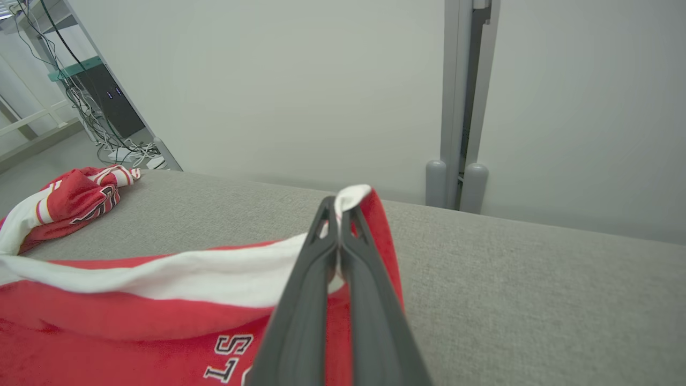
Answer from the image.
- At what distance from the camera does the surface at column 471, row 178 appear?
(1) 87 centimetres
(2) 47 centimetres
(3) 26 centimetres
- 2
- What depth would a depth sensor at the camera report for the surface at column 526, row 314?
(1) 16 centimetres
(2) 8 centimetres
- 1
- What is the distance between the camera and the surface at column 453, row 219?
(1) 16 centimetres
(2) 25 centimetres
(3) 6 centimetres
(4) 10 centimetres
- 2
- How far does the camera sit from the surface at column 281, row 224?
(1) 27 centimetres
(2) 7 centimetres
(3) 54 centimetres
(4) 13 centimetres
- 1
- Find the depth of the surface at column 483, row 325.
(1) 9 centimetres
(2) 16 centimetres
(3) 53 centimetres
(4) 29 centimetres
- 2
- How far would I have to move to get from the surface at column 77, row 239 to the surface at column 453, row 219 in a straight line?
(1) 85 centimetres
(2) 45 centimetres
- 2
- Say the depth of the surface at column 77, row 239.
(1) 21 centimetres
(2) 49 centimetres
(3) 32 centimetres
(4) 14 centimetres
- 3
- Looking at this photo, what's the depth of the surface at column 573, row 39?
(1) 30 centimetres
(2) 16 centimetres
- 1
